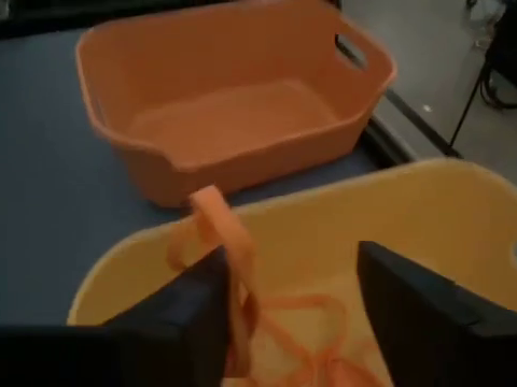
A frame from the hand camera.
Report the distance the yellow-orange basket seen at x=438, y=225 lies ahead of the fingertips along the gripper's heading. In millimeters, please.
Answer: about 86 millimeters
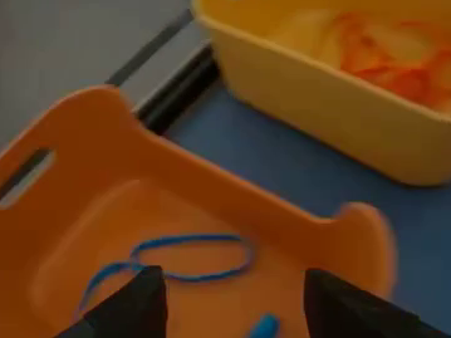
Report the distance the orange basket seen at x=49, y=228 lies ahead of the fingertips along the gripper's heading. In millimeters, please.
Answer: about 157 millimeters
